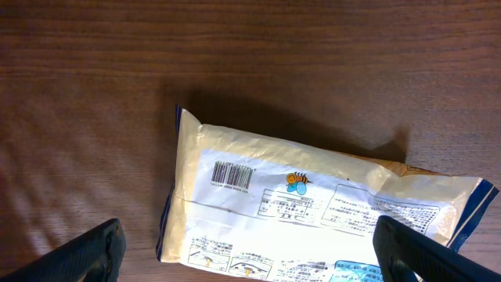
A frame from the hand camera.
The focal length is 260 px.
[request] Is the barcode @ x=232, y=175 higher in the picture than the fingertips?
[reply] yes
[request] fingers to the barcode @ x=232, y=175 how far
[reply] 2.8 inches
